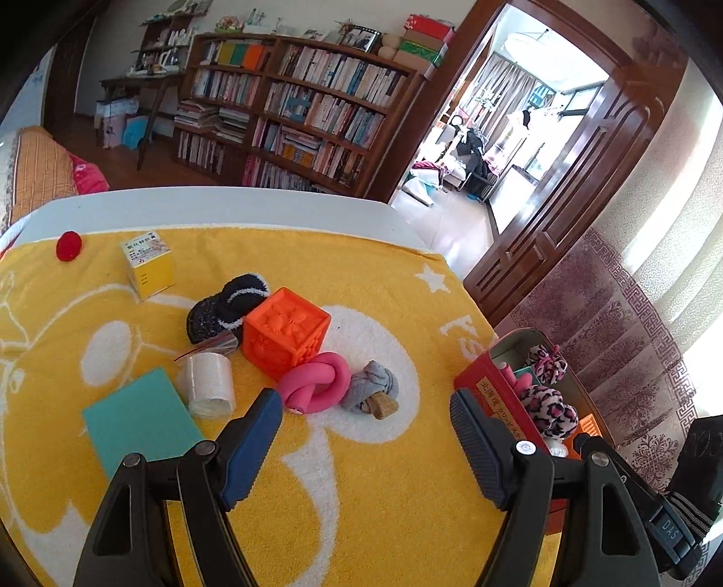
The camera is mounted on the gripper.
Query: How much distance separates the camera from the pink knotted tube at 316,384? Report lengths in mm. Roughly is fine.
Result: 220
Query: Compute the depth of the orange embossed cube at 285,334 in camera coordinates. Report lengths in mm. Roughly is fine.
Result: 206
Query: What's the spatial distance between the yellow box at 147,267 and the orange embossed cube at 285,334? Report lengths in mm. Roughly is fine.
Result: 157
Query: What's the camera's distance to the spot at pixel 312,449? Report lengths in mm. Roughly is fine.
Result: 200
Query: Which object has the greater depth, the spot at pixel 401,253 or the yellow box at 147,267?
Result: spot at pixel 401,253
